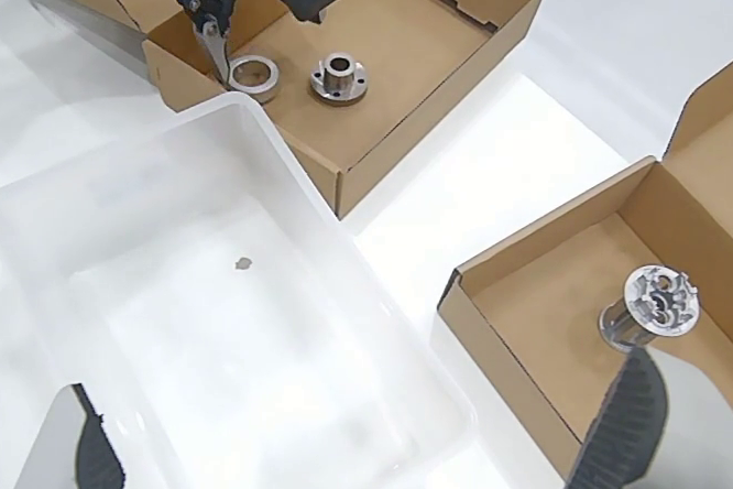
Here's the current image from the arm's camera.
Would you mind estimating how wide the flange at pixel (336, 79) is (mm)? Leave out the unit.
49
